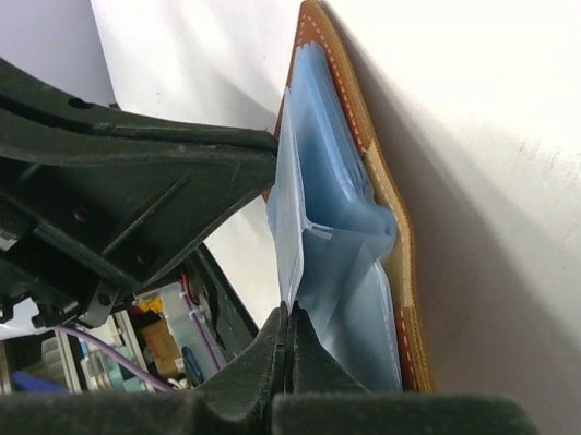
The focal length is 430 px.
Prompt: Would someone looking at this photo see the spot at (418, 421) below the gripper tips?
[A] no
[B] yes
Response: [B]

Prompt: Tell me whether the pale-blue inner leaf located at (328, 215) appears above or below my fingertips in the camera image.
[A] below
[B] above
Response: [B]

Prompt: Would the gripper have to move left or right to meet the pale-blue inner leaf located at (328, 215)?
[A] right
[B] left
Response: [A]

